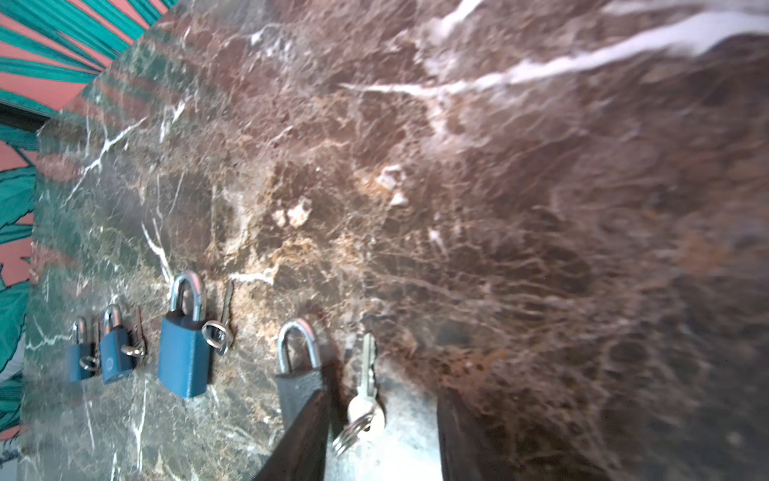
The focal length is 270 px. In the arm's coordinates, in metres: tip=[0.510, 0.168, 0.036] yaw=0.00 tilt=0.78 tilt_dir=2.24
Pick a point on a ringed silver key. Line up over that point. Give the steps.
Ringed silver key: pixel (366, 387)
Where the gripper would land: (398, 389)
Gap right in the picture: about -0.014 m
Gap up in the picture: about -0.001 m
Picture right, in the arm's axes = (cos(yaw), sin(yaw)) = (cos(0.00), sin(0.00)) = (1.000, 0.000)
Picture up, in the arm's axes = (-sin(yaw), cos(yaw)) = (0.000, 1.000)
Move = gap right * picture right + gap up * picture up = -0.014 * (1.000, 0.000) + (-0.001) * (0.000, 1.000) = (-0.014, -0.001) m
New position = tip + move = (0.510, 0.168) + (-0.014, -0.001) = (0.496, 0.167) m
Distance to move = sqrt((-0.014)^2 + (-0.001)^2) = 0.014 m
Already lined up (within 0.02 m)? 0.014 < 0.02, so yes
